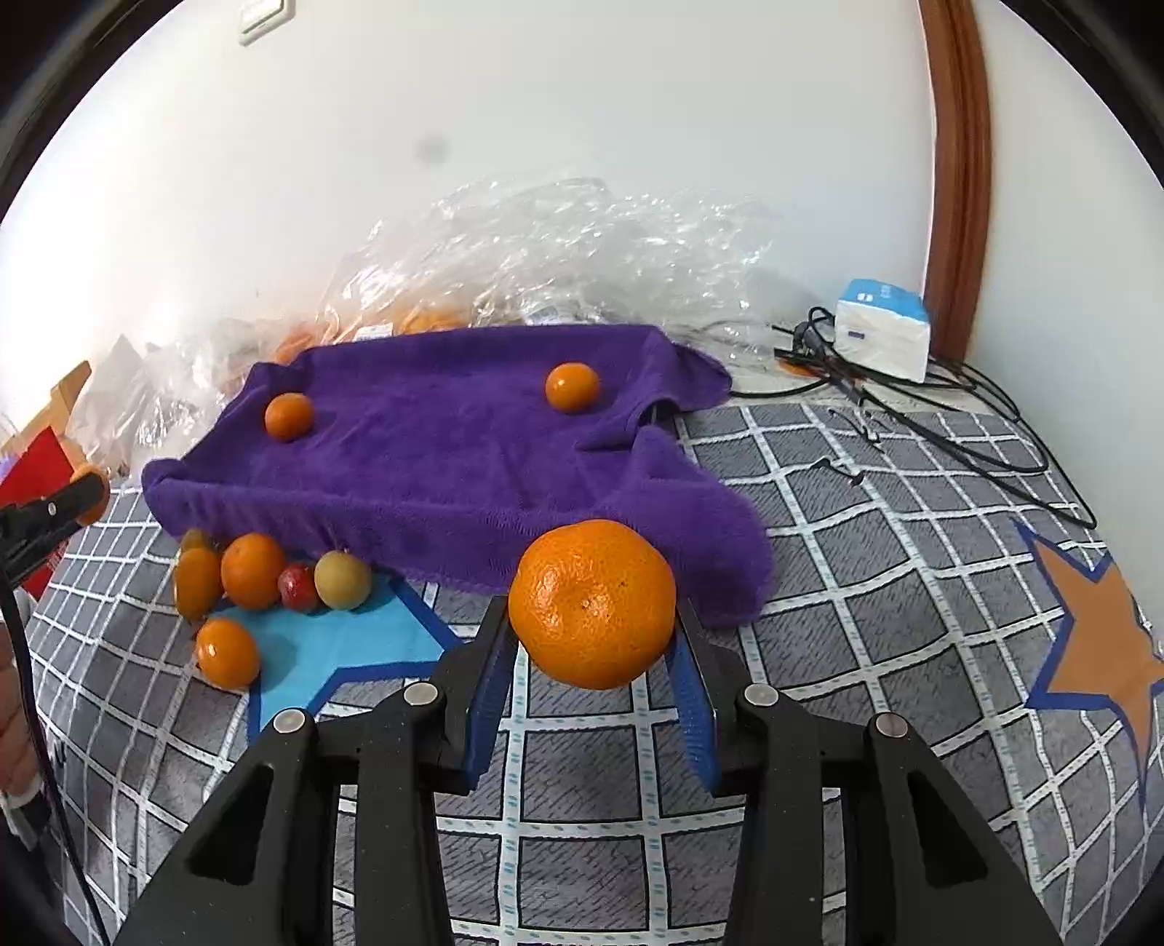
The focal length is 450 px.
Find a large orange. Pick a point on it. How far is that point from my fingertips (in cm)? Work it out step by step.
Where the fingertips would meet: pixel (594, 618), depth: about 12.9 cm
Large orange: pixel (591, 596), depth: about 9.8 cm
Ahead = object depth - fingertip depth = 9.8 - 12.9 = -3.1 cm
Right of the fingertips: about -0.1 cm
Down from the fingertips: about -1.4 cm
Distance = sqrt(ahead^2 + right^2 + down^2) = sqrt((-3.1)^2 + (-0.1)^2 + (-1.4)^2) = 3.4 cm
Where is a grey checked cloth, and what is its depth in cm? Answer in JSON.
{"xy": [911, 599], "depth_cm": 14.6}
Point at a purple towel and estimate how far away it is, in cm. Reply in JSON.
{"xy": [438, 461], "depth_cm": 24.9}
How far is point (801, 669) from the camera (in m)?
0.141
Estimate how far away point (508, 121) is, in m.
0.329
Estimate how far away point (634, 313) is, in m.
0.345
